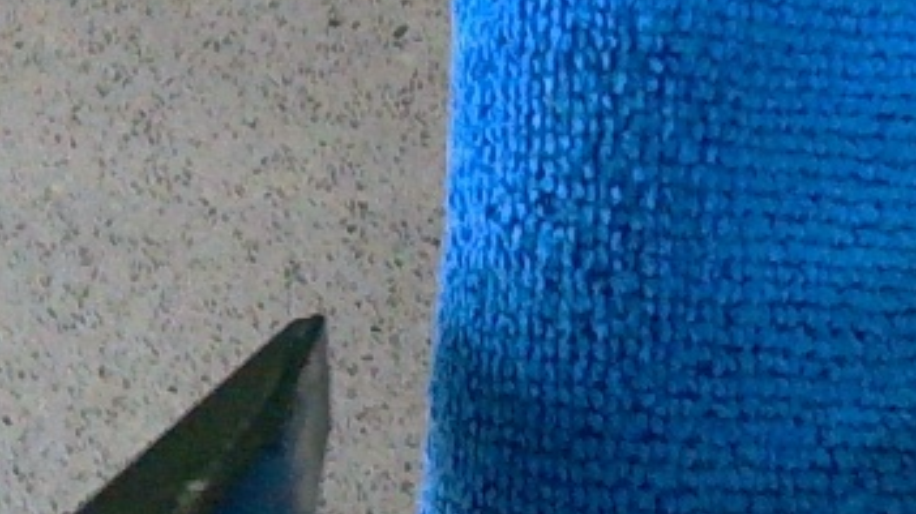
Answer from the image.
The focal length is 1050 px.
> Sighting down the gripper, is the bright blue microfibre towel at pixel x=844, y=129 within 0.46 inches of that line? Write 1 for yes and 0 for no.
0
